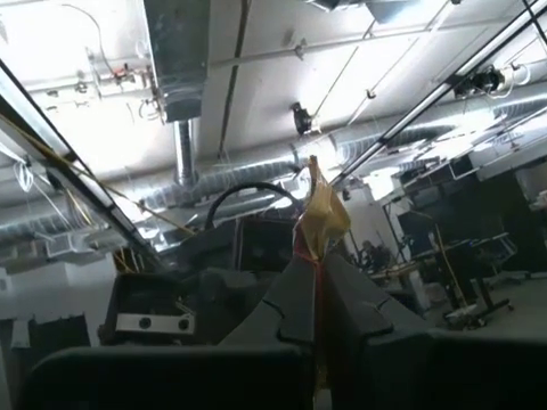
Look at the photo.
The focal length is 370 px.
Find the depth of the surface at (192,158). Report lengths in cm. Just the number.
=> 423
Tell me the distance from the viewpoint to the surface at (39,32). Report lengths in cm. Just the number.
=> 228
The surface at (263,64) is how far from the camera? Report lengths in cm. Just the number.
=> 343
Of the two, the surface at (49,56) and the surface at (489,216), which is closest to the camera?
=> surface at (49,56)
